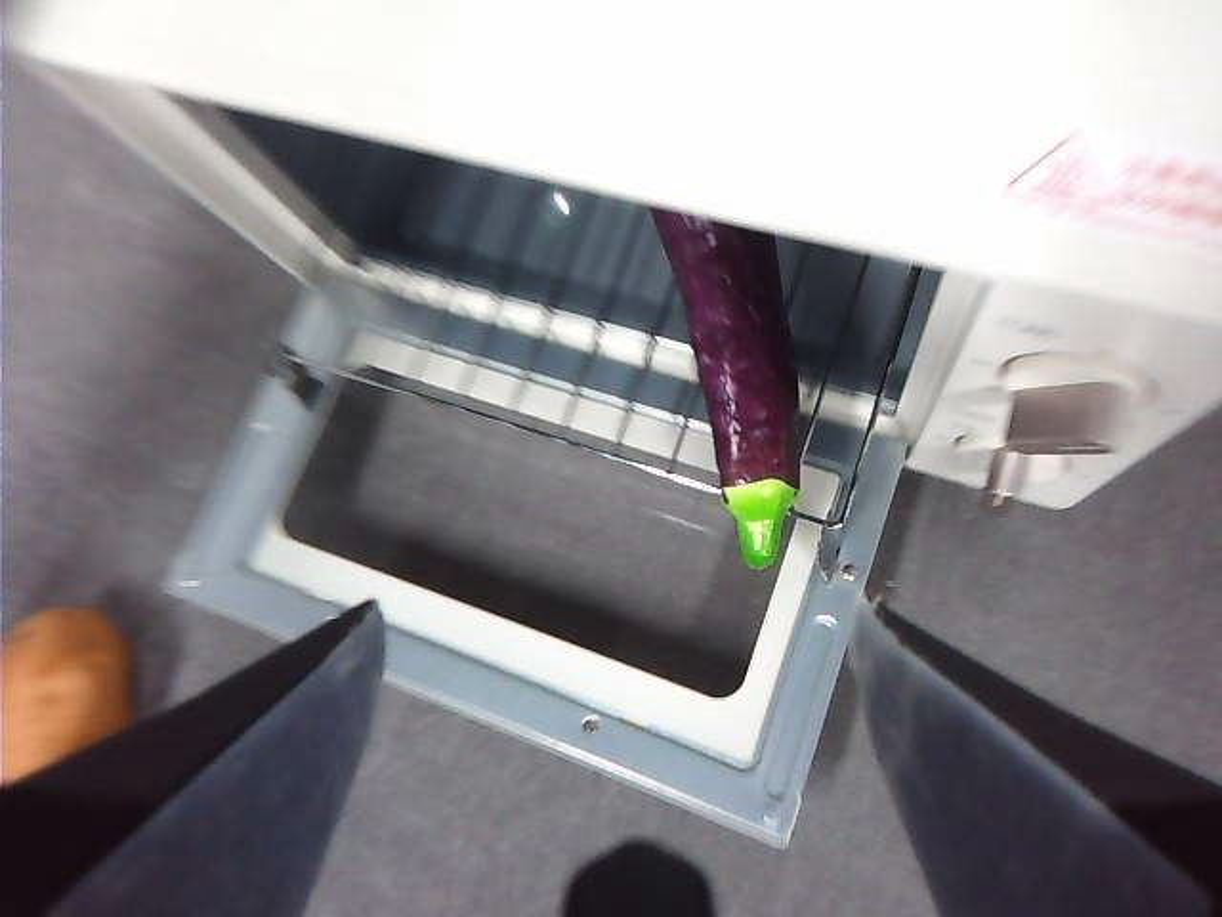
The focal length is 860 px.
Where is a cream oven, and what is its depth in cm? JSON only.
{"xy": [575, 79], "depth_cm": 22.8}
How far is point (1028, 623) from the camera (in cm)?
36.3
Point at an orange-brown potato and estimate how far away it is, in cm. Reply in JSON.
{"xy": [58, 690], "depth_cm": 38.3}
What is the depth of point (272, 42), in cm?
25.0
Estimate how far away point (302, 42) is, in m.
0.248
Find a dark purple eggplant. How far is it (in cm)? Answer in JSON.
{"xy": [736, 365], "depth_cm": 29.3}
